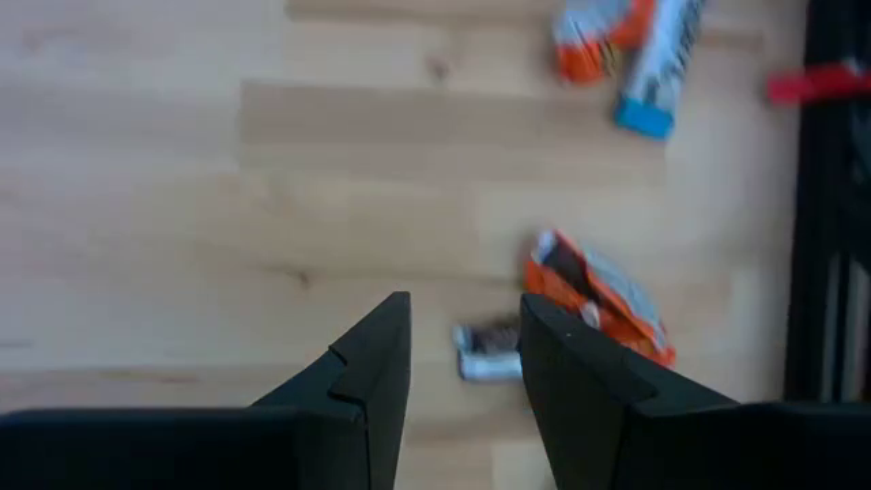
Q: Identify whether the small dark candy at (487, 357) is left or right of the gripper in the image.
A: To bring the tool in line with the small dark candy at (487, 357), nudge it right.
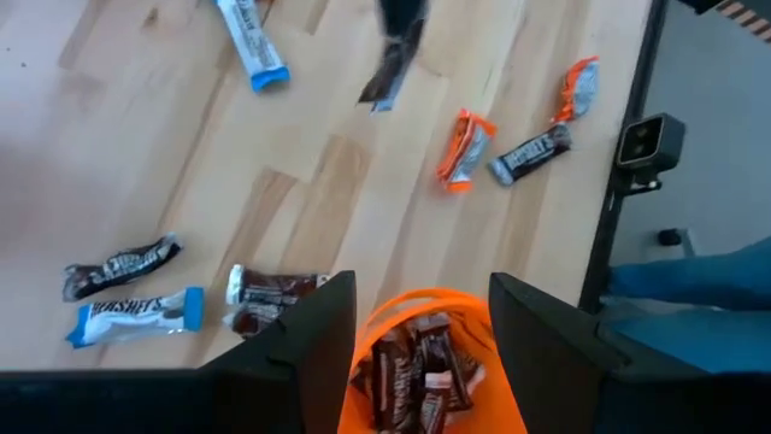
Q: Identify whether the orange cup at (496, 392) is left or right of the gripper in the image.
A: To bring the tool in line with the orange cup at (496, 392), nudge it right.
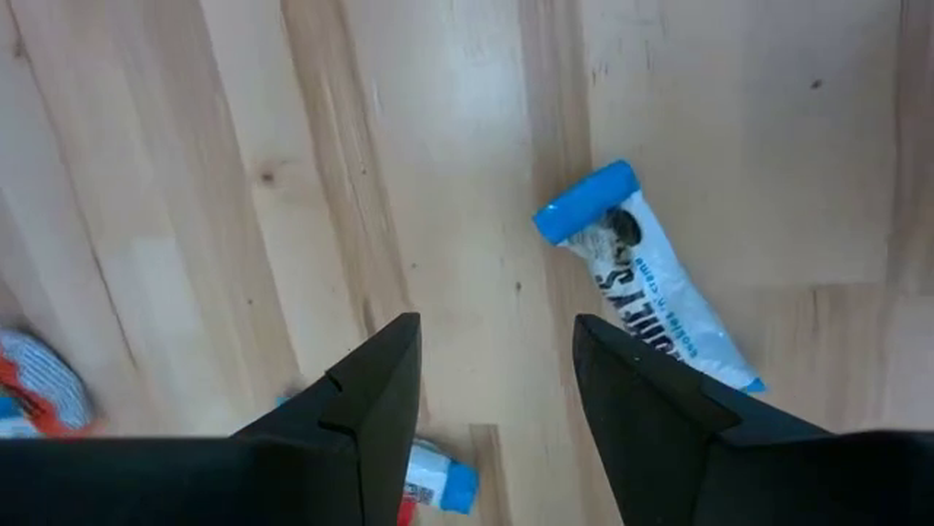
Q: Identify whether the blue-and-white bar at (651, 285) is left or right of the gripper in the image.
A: To bring the tool in line with the blue-and-white bar at (651, 285), nudge it right.
